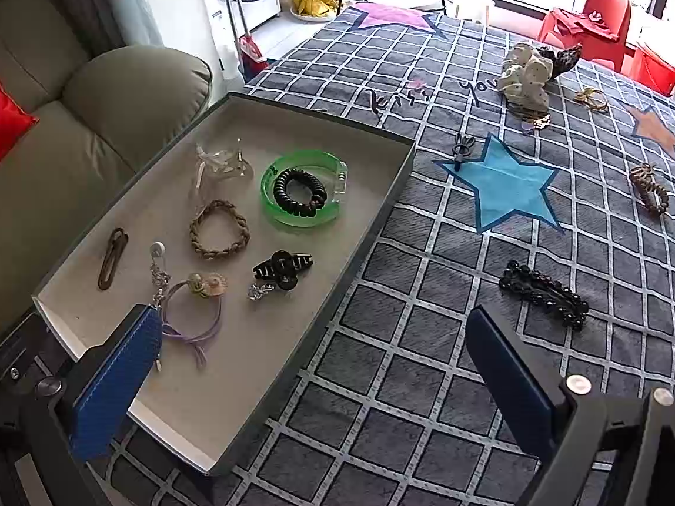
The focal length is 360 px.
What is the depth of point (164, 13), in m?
0.953
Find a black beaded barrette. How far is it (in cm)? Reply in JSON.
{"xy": [535, 288], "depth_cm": 23.6}
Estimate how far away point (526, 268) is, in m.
0.246
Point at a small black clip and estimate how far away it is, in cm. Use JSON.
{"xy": [117, 240], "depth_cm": 29.4}
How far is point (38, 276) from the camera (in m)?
0.488
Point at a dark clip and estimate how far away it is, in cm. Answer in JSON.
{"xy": [281, 270], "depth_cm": 24.8}
